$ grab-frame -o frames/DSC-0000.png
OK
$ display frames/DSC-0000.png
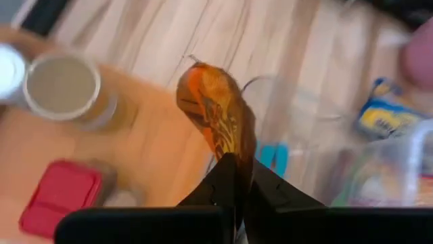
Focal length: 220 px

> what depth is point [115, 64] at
304 millimeters or so.
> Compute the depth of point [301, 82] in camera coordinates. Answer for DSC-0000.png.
365 millimeters from the camera.
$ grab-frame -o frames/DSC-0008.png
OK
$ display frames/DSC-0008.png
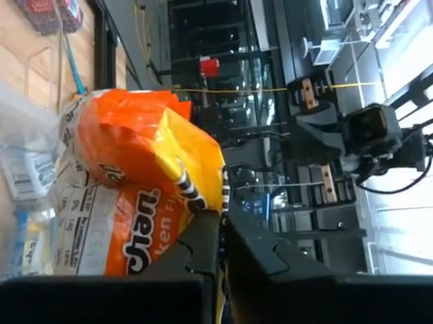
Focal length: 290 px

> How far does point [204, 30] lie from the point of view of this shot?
5446 millimeters or so.
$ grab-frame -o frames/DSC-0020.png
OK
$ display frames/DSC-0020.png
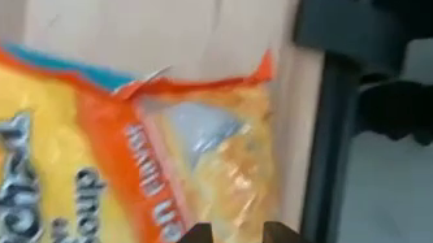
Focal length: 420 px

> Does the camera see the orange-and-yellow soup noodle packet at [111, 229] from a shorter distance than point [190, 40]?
Yes.
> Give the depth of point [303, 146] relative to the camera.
The camera is 201 millimeters from point [303, 146].
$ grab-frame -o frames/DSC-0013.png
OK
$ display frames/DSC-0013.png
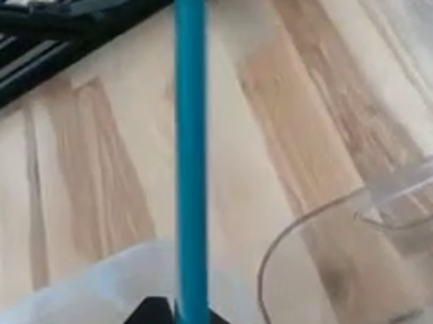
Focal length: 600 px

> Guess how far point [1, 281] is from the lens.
440 millimeters or so.
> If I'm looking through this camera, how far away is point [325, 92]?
408 millimeters.
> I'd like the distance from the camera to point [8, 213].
I'd estimate 476 millimeters.
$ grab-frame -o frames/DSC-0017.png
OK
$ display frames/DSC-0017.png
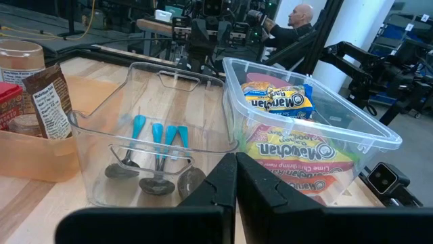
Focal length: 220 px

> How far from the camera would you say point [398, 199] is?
It's 366 millimeters away.
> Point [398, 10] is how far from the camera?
3869 millimeters from the camera.
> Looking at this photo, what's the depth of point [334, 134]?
The camera is 212 millimeters from point [334, 134].
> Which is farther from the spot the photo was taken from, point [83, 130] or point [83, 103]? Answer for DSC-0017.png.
Point [83, 103] is deeper.
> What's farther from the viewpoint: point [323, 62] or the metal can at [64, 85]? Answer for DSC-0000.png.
Point [323, 62] is further away.
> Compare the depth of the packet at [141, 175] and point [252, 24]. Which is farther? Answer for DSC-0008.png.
Point [252, 24].
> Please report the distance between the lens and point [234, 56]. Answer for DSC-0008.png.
Point [234, 56] sits about 5269 millimeters away.
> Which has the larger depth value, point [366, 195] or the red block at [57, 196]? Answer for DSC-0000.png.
Probably point [366, 195].
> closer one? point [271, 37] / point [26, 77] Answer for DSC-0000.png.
Point [26, 77], by the look of it.
